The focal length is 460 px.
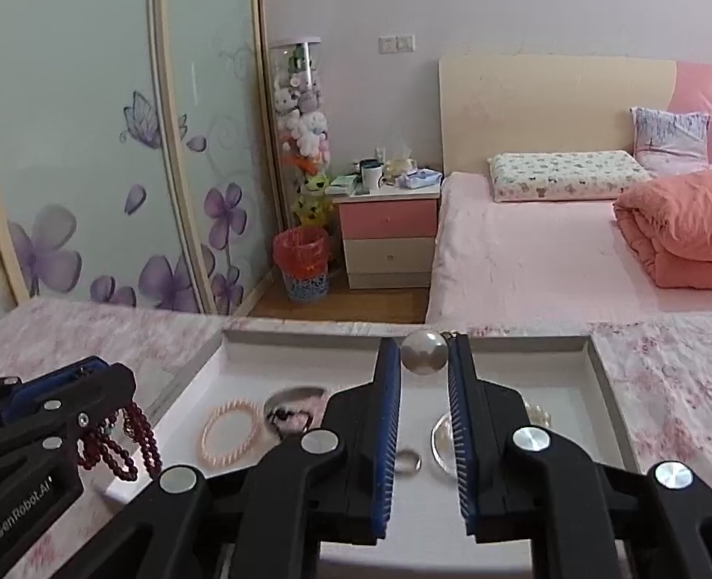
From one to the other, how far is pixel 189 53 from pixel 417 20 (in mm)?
1081

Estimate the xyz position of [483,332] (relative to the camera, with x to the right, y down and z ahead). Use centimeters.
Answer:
(11.9, 4.2, 42.7)

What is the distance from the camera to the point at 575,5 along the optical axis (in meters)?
1.701

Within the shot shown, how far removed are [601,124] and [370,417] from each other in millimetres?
2238

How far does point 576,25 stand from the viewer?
174.6cm

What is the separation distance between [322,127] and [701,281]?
5.703 feet

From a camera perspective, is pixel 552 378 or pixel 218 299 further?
pixel 218 299

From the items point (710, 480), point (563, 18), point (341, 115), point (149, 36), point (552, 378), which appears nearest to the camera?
point (710, 480)

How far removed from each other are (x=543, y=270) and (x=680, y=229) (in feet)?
1.282

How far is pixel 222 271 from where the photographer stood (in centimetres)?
191.7

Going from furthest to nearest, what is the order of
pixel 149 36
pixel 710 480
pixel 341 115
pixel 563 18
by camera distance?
pixel 341 115 → pixel 563 18 → pixel 149 36 → pixel 710 480

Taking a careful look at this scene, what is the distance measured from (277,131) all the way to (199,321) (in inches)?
72.00

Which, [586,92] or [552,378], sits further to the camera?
[586,92]

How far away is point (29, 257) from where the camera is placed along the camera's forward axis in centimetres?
97.1

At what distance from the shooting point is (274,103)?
2089 mm

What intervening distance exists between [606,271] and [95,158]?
1.499m

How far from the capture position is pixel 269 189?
7.691 ft

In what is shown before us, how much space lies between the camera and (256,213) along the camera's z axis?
7.225 ft

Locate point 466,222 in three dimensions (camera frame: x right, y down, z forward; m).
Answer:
(0.383, -0.230, 1.571)

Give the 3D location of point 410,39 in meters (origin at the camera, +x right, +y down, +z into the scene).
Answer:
(0.234, -1.181, 1.966)

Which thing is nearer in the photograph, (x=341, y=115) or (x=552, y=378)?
(x=552, y=378)

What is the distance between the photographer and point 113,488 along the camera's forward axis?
0.257m

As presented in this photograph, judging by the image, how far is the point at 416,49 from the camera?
1.982 m
